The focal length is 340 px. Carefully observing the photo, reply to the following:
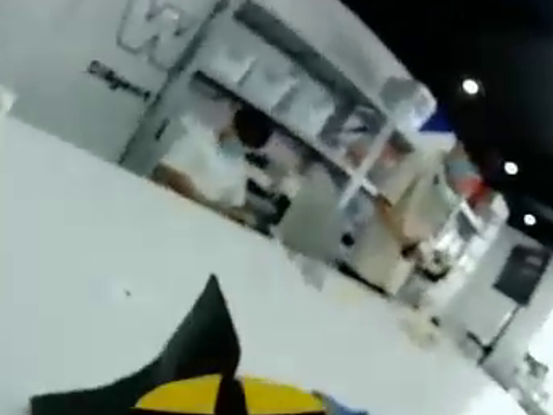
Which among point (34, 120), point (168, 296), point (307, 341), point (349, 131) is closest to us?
point (168, 296)

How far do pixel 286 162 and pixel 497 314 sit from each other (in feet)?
12.30

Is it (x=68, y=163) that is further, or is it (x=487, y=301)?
(x=487, y=301)

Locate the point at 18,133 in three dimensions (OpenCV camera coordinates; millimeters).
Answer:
(-611, -192, 643)

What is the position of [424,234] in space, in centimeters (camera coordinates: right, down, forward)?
(74.5, 12.6, 160.1)

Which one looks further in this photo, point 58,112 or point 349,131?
point 349,131

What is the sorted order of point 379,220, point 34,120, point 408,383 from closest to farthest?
point 408,383 → point 379,220 → point 34,120

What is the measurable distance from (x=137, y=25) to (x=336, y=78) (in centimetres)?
156.6

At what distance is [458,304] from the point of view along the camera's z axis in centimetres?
455.3

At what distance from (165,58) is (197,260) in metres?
2.15

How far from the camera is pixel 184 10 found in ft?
7.22

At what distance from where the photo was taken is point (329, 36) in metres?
2.75

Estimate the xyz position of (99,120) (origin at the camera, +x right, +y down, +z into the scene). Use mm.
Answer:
(-1286, -665, 2239)

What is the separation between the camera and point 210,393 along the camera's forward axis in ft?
0.30

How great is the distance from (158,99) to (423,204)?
1.93m

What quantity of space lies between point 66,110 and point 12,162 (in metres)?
1.99

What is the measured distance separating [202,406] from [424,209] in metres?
1.65

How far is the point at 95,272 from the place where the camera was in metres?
0.40

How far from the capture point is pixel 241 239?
1.00 m

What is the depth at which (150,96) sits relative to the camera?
7.725 feet

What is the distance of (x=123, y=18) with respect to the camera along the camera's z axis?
2030mm

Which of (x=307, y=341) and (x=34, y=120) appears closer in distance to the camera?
(x=307, y=341)

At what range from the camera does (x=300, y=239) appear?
8.932ft
